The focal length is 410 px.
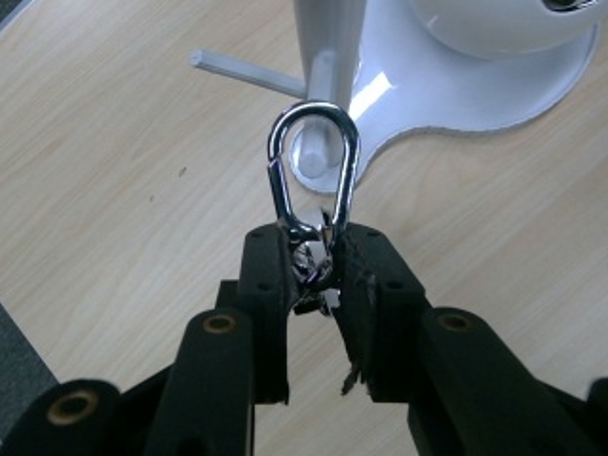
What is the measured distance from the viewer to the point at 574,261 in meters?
0.31

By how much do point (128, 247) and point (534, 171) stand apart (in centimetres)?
31.8

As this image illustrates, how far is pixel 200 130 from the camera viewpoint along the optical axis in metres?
0.33

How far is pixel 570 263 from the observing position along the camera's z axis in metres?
0.31

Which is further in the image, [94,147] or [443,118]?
[94,147]

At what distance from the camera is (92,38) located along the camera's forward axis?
0.34 m

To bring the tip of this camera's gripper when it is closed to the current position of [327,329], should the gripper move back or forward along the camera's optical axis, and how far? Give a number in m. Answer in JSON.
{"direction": "forward", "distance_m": 0.199}

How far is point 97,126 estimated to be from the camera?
13.21 inches

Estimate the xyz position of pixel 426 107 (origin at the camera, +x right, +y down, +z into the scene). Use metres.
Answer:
(0.089, -0.088, 0.307)

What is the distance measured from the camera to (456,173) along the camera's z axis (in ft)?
1.03

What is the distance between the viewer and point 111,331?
0.32 meters

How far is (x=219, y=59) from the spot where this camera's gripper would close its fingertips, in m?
0.10

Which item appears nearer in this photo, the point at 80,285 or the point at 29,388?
the point at 80,285

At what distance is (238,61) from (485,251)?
231 millimetres

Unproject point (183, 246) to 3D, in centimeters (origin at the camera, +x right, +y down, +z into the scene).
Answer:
(-9.7, 1.4, 32.4)

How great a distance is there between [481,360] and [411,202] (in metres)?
0.26

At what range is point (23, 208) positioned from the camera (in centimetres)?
33.6

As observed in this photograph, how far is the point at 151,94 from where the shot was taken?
0.34 metres

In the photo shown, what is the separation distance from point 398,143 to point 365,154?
0.03m

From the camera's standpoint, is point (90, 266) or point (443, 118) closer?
point (443, 118)

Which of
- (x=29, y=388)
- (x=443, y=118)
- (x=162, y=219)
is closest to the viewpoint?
(x=443, y=118)

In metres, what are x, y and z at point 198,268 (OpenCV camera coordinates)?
(-0.084, 0.032, 0.322)

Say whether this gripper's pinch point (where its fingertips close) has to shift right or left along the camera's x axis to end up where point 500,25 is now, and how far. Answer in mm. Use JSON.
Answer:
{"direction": "right", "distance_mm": 108}

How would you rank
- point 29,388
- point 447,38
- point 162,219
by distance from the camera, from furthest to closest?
point 29,388
point 162,219
point 447,38

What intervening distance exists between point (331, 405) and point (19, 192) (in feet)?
1.02

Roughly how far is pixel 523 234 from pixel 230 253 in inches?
8.58

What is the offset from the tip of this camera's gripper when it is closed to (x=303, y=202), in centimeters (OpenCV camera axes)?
(-0.4, -2.7, 20.7)
